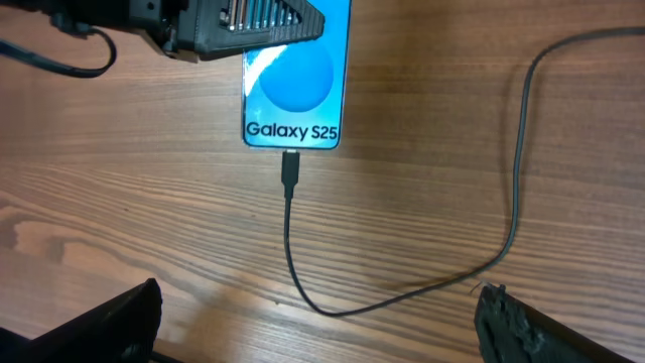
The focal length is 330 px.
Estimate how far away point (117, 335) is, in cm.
7.5
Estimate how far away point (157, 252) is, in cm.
42.3
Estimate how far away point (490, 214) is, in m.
0.280
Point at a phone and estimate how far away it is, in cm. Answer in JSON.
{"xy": [294, 72], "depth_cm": 21.3}
